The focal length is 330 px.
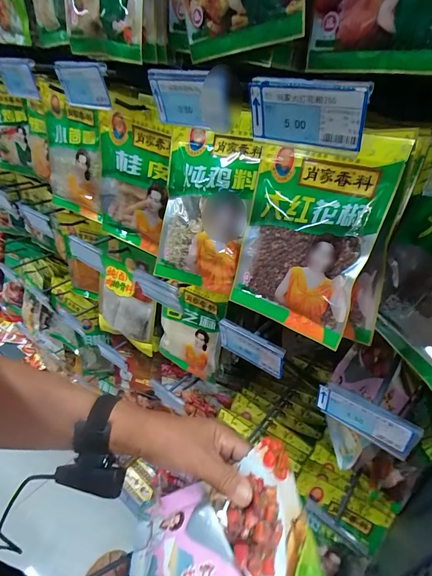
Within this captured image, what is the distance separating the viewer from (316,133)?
23.0 cm

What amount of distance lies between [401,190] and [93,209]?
1.504ft

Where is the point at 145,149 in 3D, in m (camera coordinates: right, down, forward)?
(-0.094, -0.185, 0.441)

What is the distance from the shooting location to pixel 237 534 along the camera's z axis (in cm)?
30.4

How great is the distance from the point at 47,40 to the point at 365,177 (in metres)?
0.48

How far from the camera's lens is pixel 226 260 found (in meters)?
0.36

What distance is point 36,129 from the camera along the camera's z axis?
0.60 m

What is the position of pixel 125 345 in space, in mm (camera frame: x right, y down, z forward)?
(-200, 128, 728)

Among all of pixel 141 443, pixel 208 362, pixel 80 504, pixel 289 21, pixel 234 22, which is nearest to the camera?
pixel 289 21

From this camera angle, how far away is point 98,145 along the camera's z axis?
48.8cm

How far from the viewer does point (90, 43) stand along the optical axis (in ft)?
1.23

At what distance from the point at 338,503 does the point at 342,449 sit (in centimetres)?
7.7

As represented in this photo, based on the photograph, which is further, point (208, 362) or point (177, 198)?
point (208, 362)

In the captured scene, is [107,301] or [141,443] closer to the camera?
[141,443]

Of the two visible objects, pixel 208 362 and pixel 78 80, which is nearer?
pixel 78 80

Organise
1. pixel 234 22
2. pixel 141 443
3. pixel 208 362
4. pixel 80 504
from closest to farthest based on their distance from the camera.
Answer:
1. pixel 234 22
2. pixel 141 443
3. pixel 208 362
4. pixel 80 504

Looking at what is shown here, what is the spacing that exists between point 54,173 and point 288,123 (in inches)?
18.78

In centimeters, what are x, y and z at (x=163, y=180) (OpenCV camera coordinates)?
(-7.1, -14.4, 44.3)

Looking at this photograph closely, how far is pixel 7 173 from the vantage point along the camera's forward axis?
888mm

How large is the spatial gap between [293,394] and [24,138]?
725 mm

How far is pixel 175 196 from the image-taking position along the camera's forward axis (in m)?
0.38

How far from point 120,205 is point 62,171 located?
0.493ft

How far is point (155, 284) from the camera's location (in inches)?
17.12
